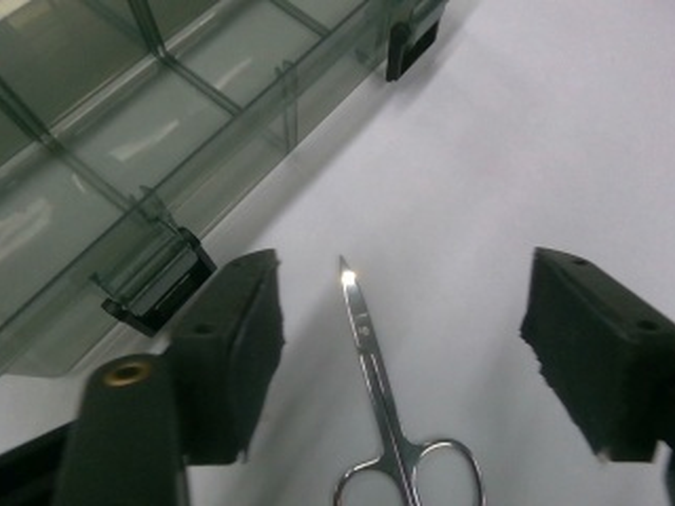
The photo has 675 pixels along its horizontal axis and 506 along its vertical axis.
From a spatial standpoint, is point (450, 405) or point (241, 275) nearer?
point (241, 275)

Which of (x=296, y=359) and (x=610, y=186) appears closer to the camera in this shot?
(x=296, y=359)

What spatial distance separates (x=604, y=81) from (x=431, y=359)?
5.54 inches

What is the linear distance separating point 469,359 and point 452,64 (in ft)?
0.38

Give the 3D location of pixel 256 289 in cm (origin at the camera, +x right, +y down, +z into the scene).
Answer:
(-1.5, 0.7, 8.5)

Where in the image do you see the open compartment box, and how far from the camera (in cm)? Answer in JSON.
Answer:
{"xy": [72, 159], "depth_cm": 15.1}

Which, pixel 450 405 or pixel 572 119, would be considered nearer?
pixel 450 405

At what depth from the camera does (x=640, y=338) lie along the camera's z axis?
0.06m

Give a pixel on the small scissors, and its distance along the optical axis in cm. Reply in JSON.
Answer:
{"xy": [384, 397], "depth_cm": 13.5}

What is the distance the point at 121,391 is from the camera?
62 mm

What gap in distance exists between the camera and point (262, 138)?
131 millimetres

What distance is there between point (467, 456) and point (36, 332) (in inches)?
4.52

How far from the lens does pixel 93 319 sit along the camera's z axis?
0.12m

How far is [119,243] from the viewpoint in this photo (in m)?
0.10

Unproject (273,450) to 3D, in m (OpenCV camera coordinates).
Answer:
(-0.018, 0.055, 0.129)

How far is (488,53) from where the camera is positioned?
184 millimetres

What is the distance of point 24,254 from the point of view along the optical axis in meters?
0.14

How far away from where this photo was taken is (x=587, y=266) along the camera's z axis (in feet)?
0.28

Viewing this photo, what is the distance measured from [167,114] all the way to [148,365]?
0.380 feet
